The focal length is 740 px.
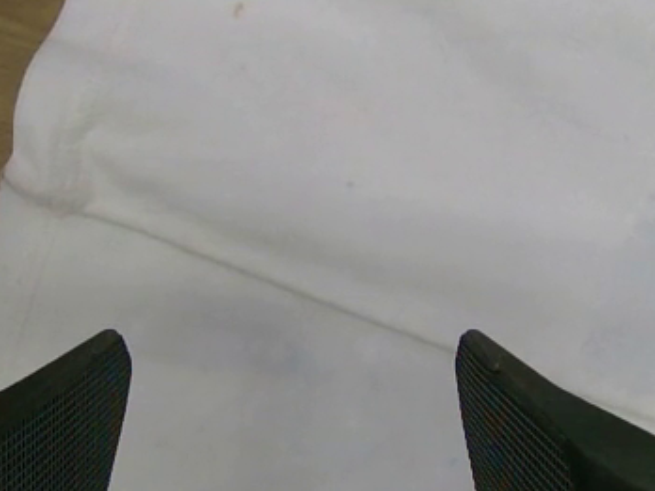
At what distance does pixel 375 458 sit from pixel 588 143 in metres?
0.117

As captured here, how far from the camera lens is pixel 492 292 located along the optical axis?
0.744 feet

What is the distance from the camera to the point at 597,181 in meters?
0.227

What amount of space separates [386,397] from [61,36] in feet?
0.484

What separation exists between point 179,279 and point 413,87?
0.093 m

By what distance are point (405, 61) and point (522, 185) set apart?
0.052m

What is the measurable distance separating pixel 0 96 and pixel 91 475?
0.146m

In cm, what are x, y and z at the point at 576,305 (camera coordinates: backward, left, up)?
(-22.7, -7.7, -1.9)

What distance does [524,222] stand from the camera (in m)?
0.226

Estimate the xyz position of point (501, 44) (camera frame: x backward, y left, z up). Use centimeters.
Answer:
(-22.5, -5.3, 6.1)

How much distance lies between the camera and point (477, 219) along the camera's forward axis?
22.6cm

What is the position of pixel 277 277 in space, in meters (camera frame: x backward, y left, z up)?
(-0.226, 0.015, -0.010)

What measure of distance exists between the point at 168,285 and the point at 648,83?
0.525ft

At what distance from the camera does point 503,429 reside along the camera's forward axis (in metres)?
0.114

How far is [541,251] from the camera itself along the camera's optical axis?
227mm

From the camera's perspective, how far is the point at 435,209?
226mm

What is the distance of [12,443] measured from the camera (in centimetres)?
9.5

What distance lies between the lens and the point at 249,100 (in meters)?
0.224
